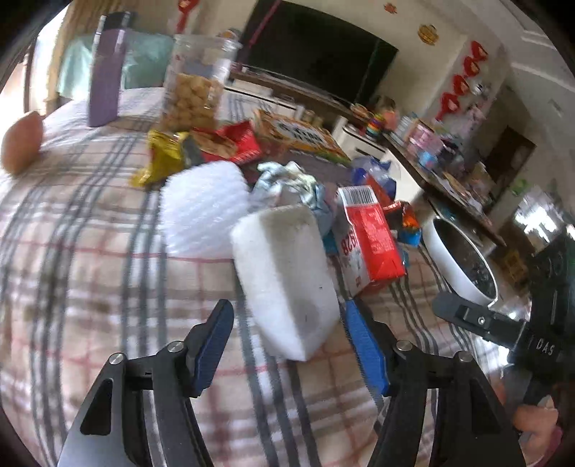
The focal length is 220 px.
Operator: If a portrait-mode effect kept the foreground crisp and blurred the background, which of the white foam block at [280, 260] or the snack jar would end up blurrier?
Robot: The snack jar
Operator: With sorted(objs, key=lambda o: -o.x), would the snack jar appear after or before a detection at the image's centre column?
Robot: After
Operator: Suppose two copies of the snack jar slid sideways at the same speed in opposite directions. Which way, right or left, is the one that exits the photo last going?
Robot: Right
